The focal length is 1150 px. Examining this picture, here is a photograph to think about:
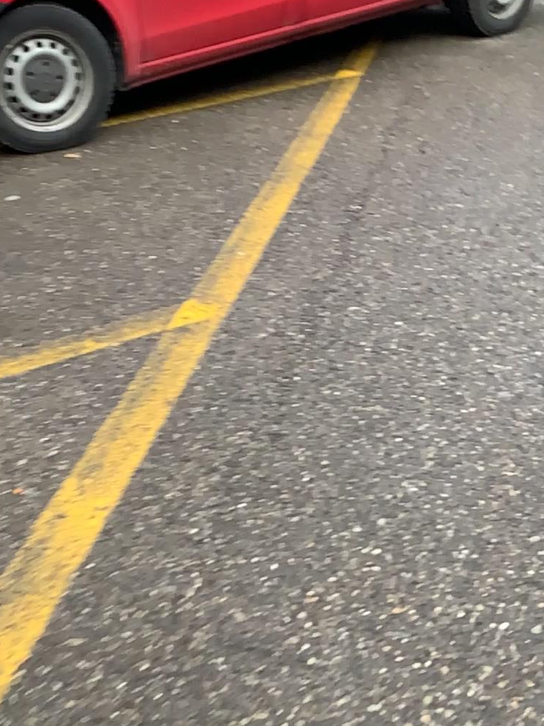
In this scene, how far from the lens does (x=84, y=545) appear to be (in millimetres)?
2313

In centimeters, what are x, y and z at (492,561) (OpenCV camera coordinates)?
(42, 38, 221)

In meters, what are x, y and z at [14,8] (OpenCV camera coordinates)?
(-1.11, -1.52, 4.86)

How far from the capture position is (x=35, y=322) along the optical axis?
3.34 m

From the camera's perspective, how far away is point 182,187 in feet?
14.8

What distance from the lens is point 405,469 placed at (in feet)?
8.29

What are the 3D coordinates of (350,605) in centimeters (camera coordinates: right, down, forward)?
(14, 44, 211)

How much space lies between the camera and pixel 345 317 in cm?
328

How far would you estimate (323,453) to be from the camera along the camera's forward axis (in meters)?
2.60

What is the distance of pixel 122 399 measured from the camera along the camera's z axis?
2.88 metres

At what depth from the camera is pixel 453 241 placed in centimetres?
383

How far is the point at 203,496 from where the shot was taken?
246 cm

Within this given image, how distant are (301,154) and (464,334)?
6.36 ft
